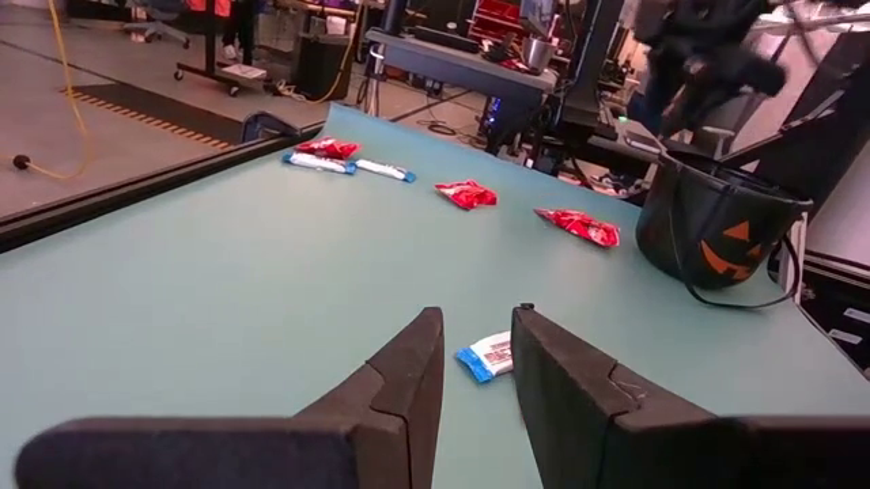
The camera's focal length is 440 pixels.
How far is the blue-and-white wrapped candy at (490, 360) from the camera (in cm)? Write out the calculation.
True size ≈ 2.9 cm
Edge pixels: (481, 340), (497, 375)
Apparent size = √((497 - 481)² + (375 - 340)²) = 38 px
Distance from the camera = focal length × true size / apparent size = 440 × 2.9 / 38 = 33.6 cm
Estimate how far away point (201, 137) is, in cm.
289.3
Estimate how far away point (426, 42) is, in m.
1.260
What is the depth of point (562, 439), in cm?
7.4
